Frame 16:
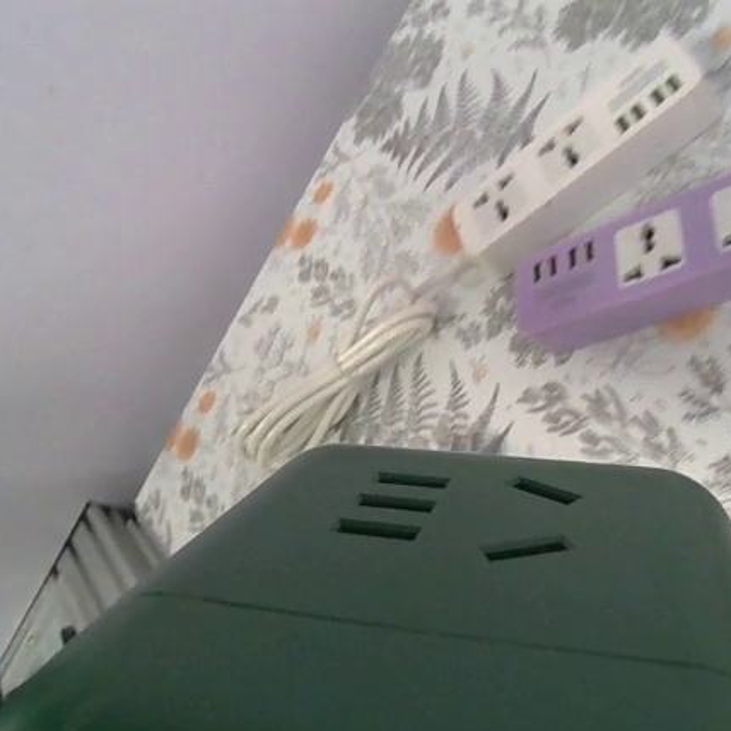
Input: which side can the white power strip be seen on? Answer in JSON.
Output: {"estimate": "right"}
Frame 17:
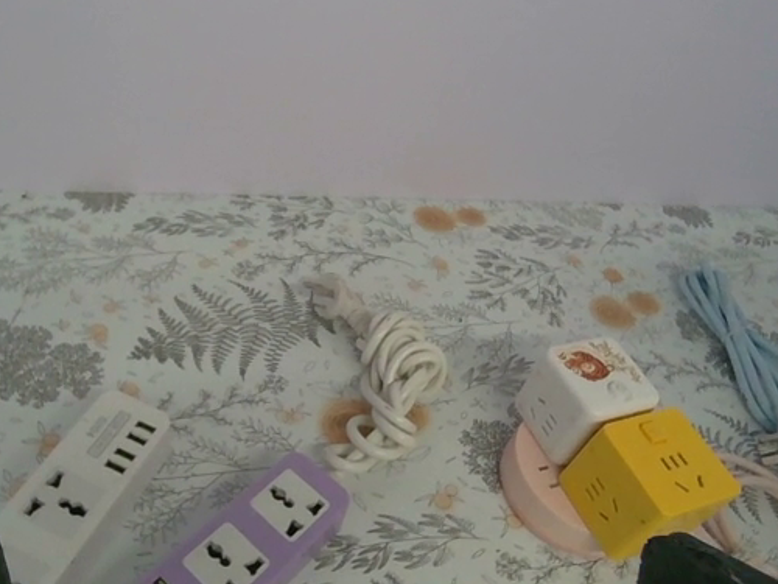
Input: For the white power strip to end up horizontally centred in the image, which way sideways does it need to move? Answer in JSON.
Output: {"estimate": "right"}
